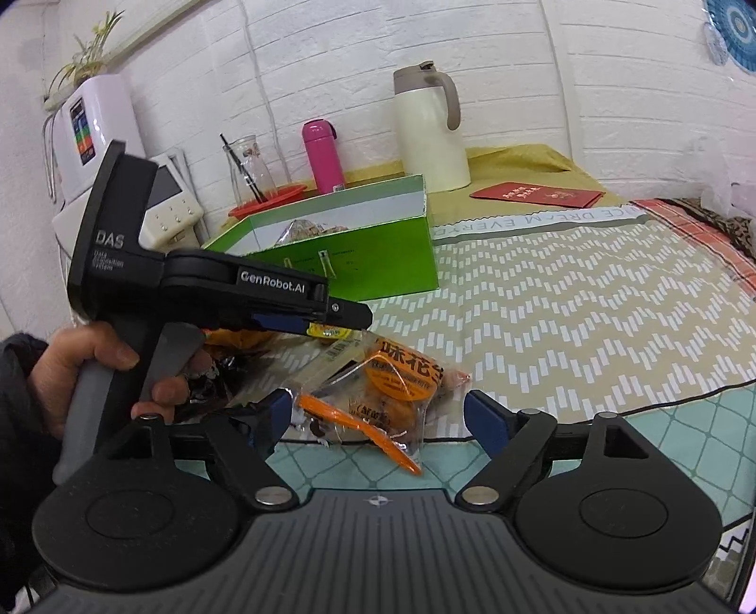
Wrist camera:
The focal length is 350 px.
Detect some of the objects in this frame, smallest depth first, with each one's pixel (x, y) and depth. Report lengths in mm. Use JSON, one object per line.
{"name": "green box", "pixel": [386, 250], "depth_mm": 299}
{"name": "clear snack bag", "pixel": [298, 229], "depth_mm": 359}
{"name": "red booklet", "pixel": [513, 191], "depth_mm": 535}
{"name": "white thermos jug", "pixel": [427, 115], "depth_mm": 585}
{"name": "pink bottle", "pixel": [319, 136], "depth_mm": 669}
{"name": "red plastic tray", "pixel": [286, 195], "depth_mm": 675}
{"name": "glass cup", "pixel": [252, 182], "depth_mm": 688}

